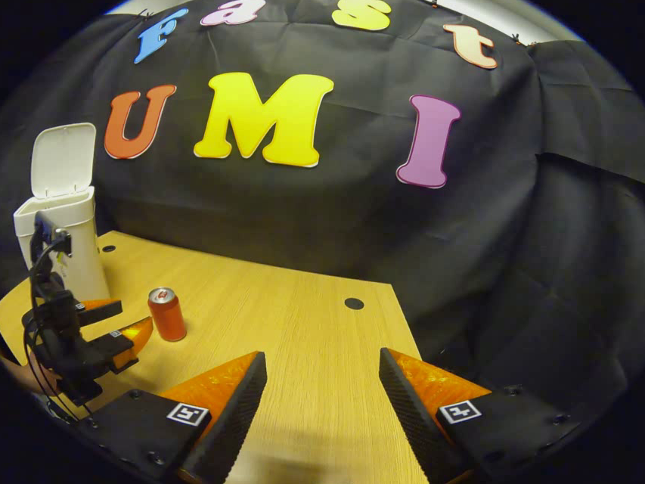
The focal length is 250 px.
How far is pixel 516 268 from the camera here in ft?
2.036

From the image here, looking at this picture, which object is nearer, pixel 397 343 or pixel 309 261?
pixel 397 343

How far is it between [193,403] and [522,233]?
92.6 cm

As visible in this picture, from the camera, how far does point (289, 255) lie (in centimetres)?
74.0

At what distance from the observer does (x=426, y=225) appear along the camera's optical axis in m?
0.677

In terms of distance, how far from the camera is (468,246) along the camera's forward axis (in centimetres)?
69.5

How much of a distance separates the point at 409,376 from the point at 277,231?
62.9 centimetres

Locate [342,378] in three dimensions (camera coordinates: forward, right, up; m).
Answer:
(0.392, 0.037, -0.293)

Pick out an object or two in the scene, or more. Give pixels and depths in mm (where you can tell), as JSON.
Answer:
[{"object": "can", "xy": [166, 314], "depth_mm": 357}, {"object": "bin", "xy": [84, 265]}, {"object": "lid", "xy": [60, 159]}]

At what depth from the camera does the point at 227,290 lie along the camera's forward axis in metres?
0.607

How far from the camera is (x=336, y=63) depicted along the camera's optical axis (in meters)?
0.507

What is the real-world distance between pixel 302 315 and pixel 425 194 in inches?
19.64

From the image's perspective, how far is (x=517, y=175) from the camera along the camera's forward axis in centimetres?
59.4

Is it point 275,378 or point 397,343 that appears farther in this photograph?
point 397,343

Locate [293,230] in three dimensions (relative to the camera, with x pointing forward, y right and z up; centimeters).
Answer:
(69.4, -8.5, 3.8)

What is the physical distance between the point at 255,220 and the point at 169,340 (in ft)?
1.432

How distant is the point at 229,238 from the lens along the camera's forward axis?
711mm

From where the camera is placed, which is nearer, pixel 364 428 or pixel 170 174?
pixel 364 428
